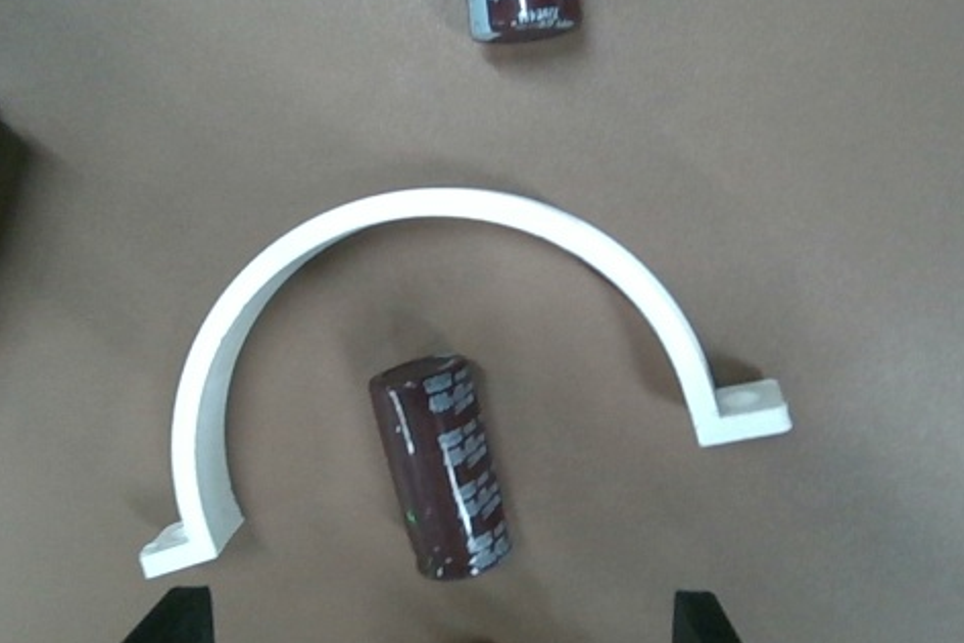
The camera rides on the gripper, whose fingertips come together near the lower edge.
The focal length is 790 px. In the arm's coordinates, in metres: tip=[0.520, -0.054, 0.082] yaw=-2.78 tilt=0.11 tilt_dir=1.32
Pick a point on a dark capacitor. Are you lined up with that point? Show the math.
Dark capacitor: at (442, 466)
Where the gripper would land: (471, 512)
Offset right in the picture ≈ -0.008 m
Offset up in the picture ≈ 0.015 m
Picture right, in the arm's axes = (cos(yaw), sin(yaw)) = (cos(-2.78), sin(-2.78)) = (-0.935, -0.354)
Picture up, in the arm's axes = (-sin(yaw), cos(yaw)) = (0.354, -0.935)
Move = offset right × picture right + offset up × picture up = -0.008 × (-0.935, -0.354) + 0.015 × (0.354, -0.935) = (0.013, -0.011) m
Goal = tip + move = (0.520, -0.054) + (0.013, -0.011) = (0.533, -0.065) m
Distance to move = √(0.013² + (-0.011)²) = 0.017 m
Lined up (within 0.02 m)? 0.017 < 0.02, so yes
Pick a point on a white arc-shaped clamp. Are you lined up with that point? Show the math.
White arc-shaped clamp: at (446, 205)
Where the gripper would land: (471, 512)
Offset right in the picture ≈ -0.006 m
Offset up in the picture ≈ 0.087 m
Picture right, in the arm's axes = (cos(yaw), sin(yaw)) = (cos(-2.78), sin(-2.78)) = (-0.935, -0.354)
Picture up, in the arm's axes = (-sin(yaw), cos(yaw)) = (0.354, -0.935)
Move = offset right × picture right + offset up × picture up = -0.006 × (-0.935, -0.354) + 0.087 × (0.354, -0.935) = (0.036, -0.079) m
Goal = tip + move = (0.520, -0.054) + (0.036, -0.079) = (0.556, -0.133) m
Distance to move = √(0.036² + (-0.079)²) = 0.087 m
Lined up (within 0.02 m)? 0.087 ≥ 0.02, so no
